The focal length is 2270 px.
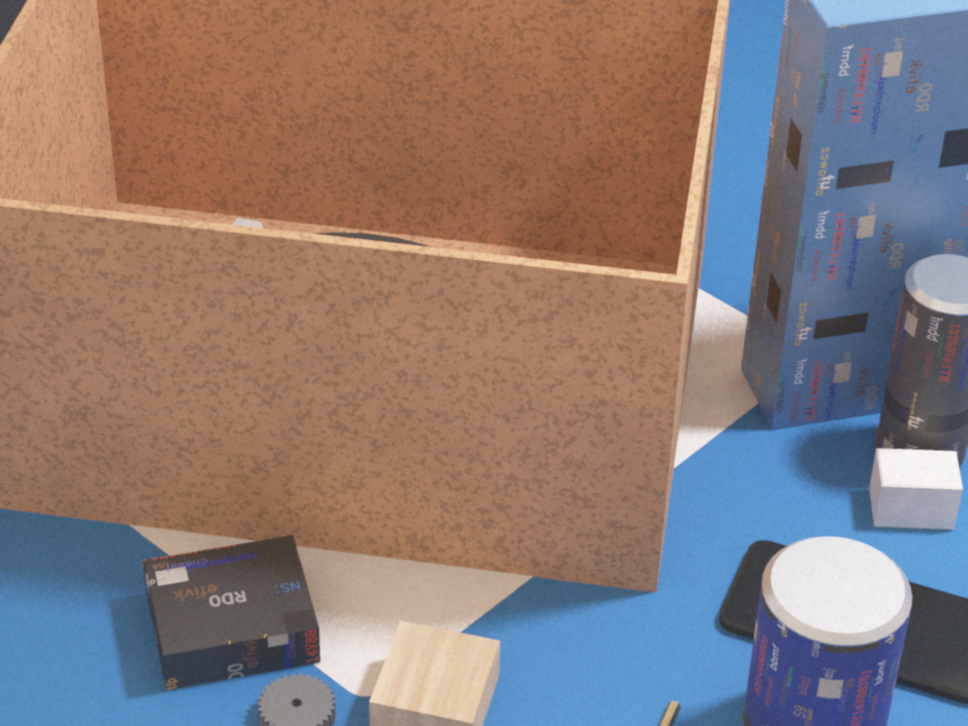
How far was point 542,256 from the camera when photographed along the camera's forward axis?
1.494 metres

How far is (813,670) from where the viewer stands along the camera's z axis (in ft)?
3.651

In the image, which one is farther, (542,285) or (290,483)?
(290,483)

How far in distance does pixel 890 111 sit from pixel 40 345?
47.7 cm

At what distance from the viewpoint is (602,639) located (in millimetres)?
1240

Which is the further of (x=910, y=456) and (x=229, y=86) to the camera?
(x=229, y=86)

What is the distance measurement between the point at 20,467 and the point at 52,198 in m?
0.189

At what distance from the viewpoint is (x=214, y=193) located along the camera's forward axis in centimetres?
151.1

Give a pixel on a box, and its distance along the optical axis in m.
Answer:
(231, 611), 1.211 m

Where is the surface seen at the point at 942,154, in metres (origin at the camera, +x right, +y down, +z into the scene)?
(0.255, -0.116, 1.265)

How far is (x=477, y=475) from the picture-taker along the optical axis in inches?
48.50

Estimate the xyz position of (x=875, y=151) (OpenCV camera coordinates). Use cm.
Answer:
(21.6, -11.7, 125.1)

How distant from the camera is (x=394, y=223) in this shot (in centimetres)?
150.3

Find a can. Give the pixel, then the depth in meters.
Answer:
(929,361), 1.280 meters

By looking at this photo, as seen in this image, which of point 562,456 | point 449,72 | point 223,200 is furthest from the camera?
point 223,200

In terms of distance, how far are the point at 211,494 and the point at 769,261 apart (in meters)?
0.351

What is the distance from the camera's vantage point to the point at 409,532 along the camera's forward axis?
49.94 inches

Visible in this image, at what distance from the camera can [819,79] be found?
120.9cm

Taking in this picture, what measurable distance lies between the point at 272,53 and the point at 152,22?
0.256 feet
